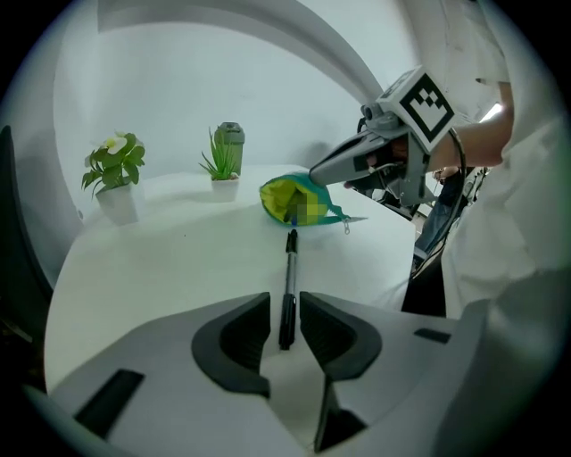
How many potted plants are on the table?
Two.
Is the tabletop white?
Yes, it is.
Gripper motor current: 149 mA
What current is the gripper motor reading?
The gripper motor current is 149 mA.
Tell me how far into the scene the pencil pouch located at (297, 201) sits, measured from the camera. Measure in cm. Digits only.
20.2
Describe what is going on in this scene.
A gripper is positioned around a dark pen over a white table, while a second gripper with a black-and-white marker cube holds a teal pouch with a yellow-green lining. Two plants in white pots stand toward the back near a white wall. A person in white is partly visible on the right.
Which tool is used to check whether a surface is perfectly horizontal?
A spirit level.
